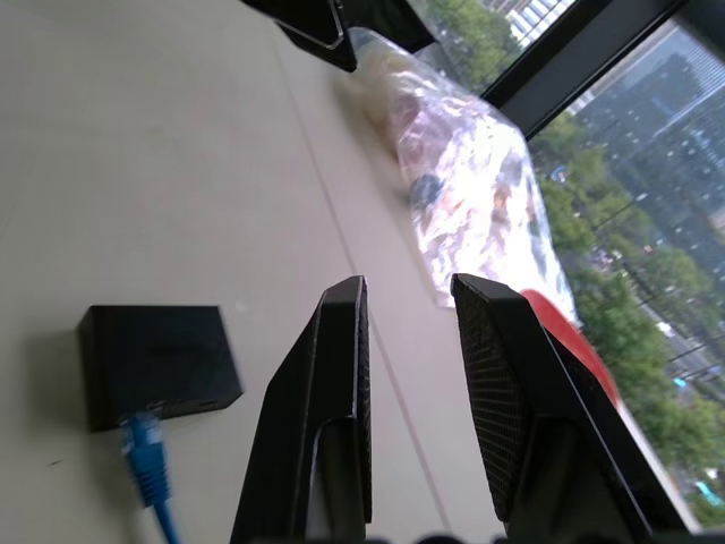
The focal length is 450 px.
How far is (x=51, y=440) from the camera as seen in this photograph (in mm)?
143

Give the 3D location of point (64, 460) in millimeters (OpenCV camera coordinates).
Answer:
(-94, 61, 142)

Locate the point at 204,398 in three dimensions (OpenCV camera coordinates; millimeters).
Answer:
(-59, 49, 171)

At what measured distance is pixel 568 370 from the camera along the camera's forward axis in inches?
2.64

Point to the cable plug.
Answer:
(143,444)

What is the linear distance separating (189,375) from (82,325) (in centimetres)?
4.4

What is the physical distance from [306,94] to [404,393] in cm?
33.4

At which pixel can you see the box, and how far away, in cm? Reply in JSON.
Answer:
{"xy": [156, 360], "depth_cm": 16.8}

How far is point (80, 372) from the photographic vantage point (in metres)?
0.162

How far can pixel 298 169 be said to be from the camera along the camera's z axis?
1.192 ft

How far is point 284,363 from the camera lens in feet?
0.229

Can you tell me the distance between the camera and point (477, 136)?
20.33 inches

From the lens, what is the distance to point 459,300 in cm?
9.5

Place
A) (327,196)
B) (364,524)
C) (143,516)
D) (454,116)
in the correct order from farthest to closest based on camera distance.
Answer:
1. (454,116)
2. (327,196)
3. (143,516)
4. (364,524)

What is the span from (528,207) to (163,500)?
0.490 m

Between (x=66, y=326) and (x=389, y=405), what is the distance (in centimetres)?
16.7

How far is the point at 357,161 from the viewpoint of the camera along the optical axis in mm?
443

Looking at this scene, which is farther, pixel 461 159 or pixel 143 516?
pixel 461 159

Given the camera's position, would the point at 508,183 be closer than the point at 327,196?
No
